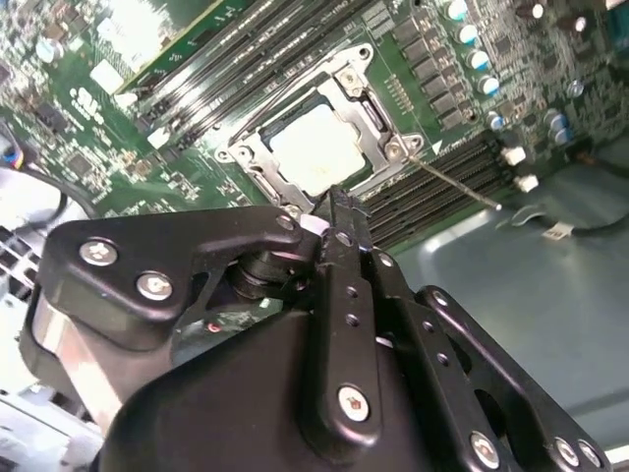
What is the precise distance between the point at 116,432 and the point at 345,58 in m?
0.187

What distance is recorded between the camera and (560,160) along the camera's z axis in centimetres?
22.3

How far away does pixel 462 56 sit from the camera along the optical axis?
0.633 feet

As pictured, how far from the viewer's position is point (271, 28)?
185 millimetres

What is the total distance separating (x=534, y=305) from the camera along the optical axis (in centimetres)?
18.1

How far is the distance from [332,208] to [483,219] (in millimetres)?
137

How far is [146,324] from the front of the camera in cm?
6.5

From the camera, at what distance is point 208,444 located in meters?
0.053

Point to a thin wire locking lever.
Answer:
[458, 185]

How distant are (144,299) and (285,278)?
1.99 inches

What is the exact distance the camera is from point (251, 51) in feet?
0.627

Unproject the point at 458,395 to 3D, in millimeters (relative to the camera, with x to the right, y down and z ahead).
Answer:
(28, 31, 74)

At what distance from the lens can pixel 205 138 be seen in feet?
0.716

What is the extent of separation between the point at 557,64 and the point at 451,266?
0.389 ft

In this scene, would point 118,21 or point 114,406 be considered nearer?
point 114,406

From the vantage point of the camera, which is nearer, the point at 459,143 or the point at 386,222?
the point at 459,143

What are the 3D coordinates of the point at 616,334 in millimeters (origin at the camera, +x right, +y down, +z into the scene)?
(119, 39, 150)

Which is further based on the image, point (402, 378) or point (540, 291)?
point (540, 291)
